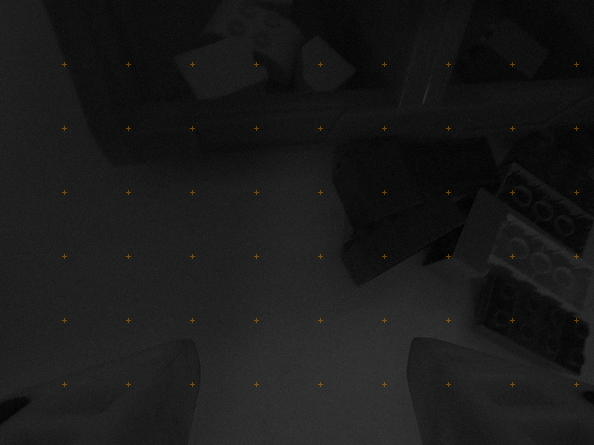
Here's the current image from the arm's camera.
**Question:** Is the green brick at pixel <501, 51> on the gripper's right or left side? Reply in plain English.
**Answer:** My answer: right.

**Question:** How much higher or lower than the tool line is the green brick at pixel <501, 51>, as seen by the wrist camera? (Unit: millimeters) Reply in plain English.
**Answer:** 70 mm up in the tool frame.

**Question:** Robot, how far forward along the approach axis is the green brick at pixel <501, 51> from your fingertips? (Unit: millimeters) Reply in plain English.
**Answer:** That'd be 194 mm.

